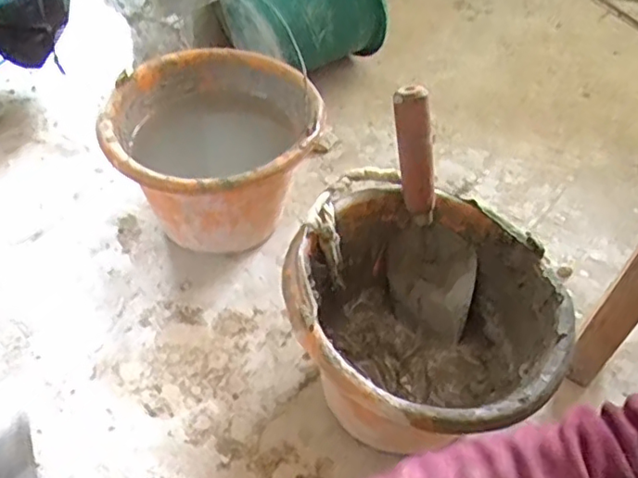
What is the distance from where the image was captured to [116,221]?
786 mm

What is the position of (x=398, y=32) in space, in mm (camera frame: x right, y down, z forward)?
(140, -364, 1091)

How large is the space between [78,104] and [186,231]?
1.174ft

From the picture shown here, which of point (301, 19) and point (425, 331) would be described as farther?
point (301, 19)

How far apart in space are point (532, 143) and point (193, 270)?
1.823ft

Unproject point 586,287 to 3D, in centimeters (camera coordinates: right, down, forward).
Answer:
(33.7, 6.1, 77.8)

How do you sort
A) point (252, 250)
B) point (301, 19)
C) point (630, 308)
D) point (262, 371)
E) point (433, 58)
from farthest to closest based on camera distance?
1. point (433, 58)
2. point (301, 19)
3. point (252, 250)
4. point (262, 371)
5. point (630, 308)

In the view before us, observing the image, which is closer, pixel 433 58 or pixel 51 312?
pixel 51 312

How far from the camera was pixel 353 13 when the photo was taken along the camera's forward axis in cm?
88.3

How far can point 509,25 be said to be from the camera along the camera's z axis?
1117 mm

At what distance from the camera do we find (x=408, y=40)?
108.0 centimetres

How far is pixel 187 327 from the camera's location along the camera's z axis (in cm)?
68.8

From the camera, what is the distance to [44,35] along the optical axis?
872mm

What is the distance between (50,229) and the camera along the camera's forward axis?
77.1 centimetres

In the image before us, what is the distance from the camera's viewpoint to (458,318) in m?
0.636

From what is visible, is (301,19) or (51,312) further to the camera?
(301,19)

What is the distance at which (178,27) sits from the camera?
91.2 centimetres

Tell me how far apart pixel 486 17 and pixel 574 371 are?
0.713 metres

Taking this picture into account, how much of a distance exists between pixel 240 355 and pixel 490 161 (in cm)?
47.8

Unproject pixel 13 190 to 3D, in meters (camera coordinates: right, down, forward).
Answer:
(-0.399, -0.064, 0.807)

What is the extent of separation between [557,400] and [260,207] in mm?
400

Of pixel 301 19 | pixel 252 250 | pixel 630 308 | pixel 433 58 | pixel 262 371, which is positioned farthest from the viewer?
pixel 433 58

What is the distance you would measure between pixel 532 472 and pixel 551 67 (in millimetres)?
896
